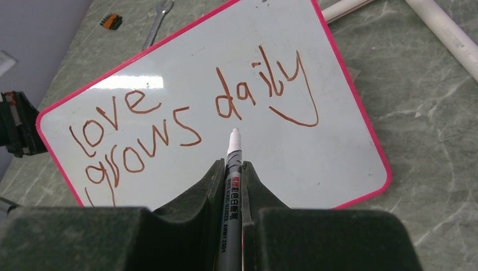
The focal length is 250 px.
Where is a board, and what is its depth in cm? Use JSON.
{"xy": [246, 73], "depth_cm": 30.7}
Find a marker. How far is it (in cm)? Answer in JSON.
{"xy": [226, 253], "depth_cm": 8.4}
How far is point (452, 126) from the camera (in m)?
0.331
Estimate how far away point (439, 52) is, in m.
0.369
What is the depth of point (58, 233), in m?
0.032
